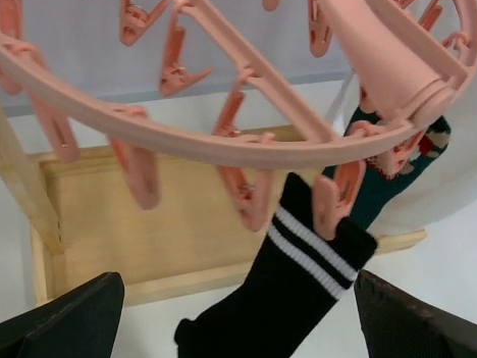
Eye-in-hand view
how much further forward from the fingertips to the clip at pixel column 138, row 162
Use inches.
The clip at pixel column 138, row 162: 2.4 inches.
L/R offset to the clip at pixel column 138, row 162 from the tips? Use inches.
My estimate is 1.8 inches left.
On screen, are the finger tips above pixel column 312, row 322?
Yes.
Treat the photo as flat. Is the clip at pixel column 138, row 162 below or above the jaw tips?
The clip at pixel column 138, row 162 appears above the jaw tips in the photo.
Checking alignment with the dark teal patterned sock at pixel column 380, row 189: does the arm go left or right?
From what I can see, right.
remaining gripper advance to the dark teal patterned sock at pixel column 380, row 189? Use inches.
The dark teal patterned sock at pixel column 380, row 189: 7.5 inches.
